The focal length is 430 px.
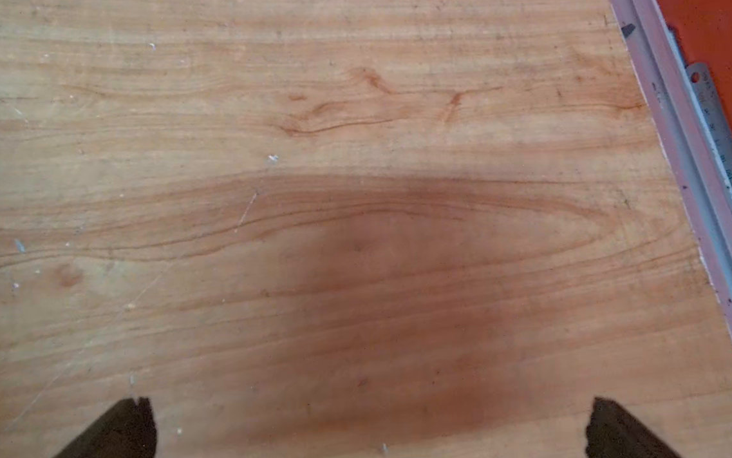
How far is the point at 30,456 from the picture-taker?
14.8 cm

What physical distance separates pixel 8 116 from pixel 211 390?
131mm

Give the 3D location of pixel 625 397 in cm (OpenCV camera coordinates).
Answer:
(10.4, 6.2, 17.7)

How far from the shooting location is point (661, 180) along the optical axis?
0.206m

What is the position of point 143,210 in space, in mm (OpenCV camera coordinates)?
(-87, -8, 172)

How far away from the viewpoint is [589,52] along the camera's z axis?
221 mm

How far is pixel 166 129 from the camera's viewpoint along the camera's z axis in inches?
7.13

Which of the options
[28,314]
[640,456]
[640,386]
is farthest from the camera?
[640,386]

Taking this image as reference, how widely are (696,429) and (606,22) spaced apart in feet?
0.618

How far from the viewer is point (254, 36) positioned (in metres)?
0.198

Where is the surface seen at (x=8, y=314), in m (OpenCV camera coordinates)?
(-0.124, 0.027, 0.157)

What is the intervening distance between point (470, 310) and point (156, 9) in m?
0.188

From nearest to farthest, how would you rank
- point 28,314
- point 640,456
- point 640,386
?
point 640,456 → point 28,314 → point 640,386

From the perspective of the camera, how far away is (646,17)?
0.288 m

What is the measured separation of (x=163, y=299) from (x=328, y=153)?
0.083m

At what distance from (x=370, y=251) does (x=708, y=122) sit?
9.89 inches

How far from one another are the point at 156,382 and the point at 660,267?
0.692ft

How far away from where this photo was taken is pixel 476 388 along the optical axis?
0.171m

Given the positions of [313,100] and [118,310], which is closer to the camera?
[118,310]

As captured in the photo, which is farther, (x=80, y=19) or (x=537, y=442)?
(x=80, y=19)

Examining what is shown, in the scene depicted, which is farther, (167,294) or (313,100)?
(313,100)

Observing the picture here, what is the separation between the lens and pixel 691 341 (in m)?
0.187

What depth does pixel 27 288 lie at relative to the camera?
6.30 inches
